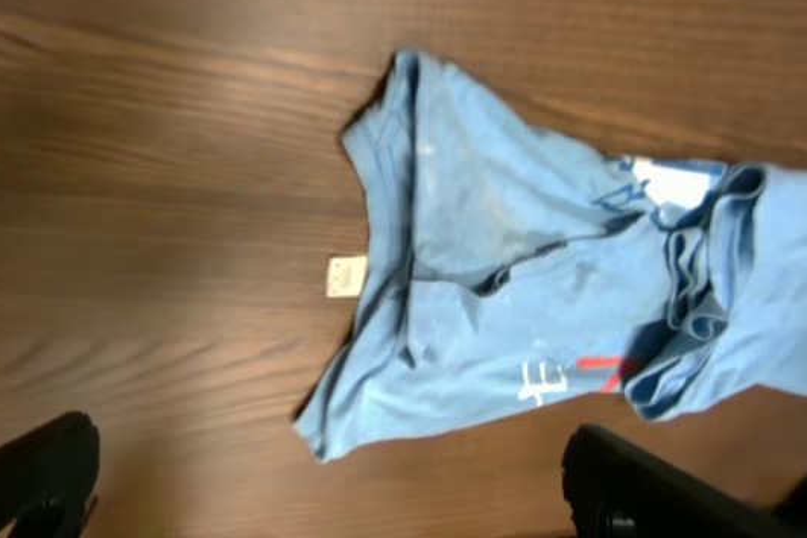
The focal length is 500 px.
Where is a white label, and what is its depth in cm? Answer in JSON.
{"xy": [348, 266], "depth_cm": 29.8}
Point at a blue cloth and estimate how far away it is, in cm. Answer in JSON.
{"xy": [556, 289], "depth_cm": 31.0}
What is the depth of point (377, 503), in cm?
38.0
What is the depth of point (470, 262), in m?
0.284
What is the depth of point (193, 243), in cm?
27.1
